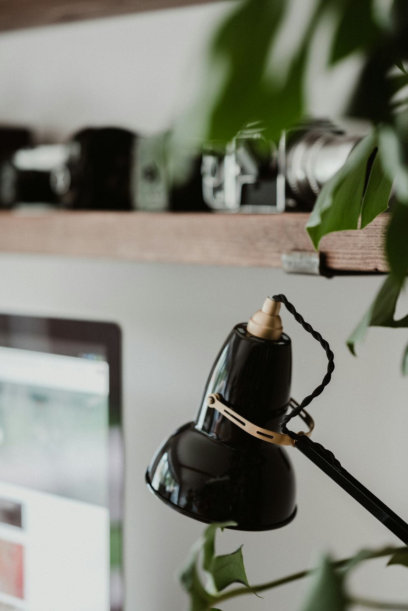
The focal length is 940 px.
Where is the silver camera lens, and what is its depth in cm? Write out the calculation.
Location: (315, 161)
Edge pixels: (290, 190), (340, 132)
Apparent size = √((340 − 290)² + (190 − 132)²) = 77 px
True size ≈ 7.5 cm
Distance from the camera = focal length × true size / apparent size = 940 × 7.5 / 77 = 91.6 cm
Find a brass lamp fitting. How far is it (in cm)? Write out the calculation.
Location: (267, 321)
Edge pixels: (261, 337), (273, 300)
Apparent size = √((273 − 261)² + (337 − 300)²) = 39 px
True size ≈ 3.3 cm
Distance from the camera = focal length × true size / apparent size = 940 × 3.3 / 39 = 79.5 cm
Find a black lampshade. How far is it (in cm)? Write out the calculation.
Location: (227, 449)
Edge pixels: (212, 521), (262, 339)
Apparent size = √((262 − 212)² + (521 − 339)²) = 189 px
True size ≈ 16.4 cm
Distance from the camera = focal length × true size / apparent size = 940 × 16.4 / 189 = 81.6 cm
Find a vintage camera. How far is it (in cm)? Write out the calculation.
Location: (277, 167)
Edge pixels: (202, 192), (366, 132)
Apparent size = √((366 − 202)² + (192 − 132)²) = 175 px
True size ≈ 18.0 cm
Distance from the camera = focal length × true size / apparent size = 940 × 18.0 / 175 = 96.7 cm
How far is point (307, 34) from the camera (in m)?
0.456
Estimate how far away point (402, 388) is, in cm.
108.2
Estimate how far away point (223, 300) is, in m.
1.230
